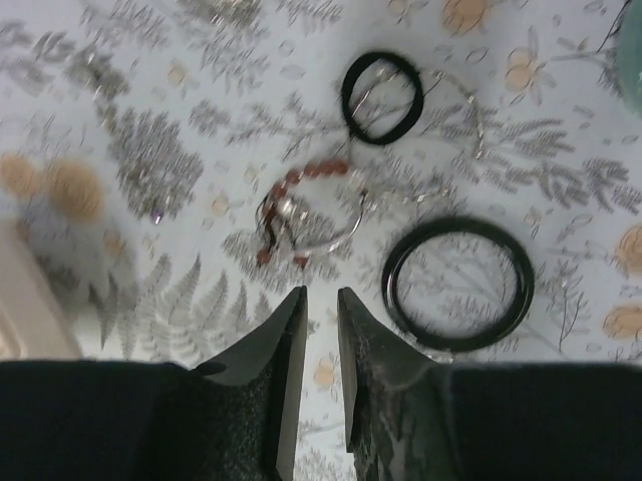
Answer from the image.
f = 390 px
[INFO] the point at (231, 250) distance from lens: 23.1 cm
[INFO] closest between the point at (153, 340) and the point at (597, 261): The point at (597, 261)
[INFO] camera-nearest of the point at (228, 209) and the point at (531, 182): The point at (531, 182)
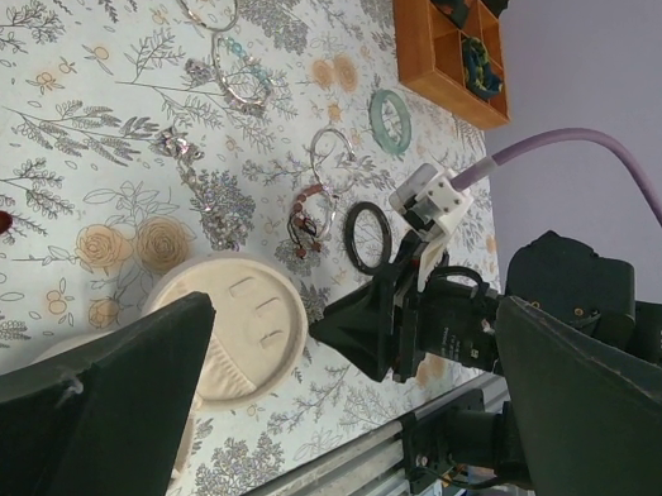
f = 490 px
[INFO] the point at (361, 110) distance from lens: 53.5 cm
[INFO] closest between the point at (215, 75) and the point at (647, 34): The point at (215, 75)
[INFO] camera-nearest of the point at (425, 438) and the point at (594, 490): The point at (594, 490)
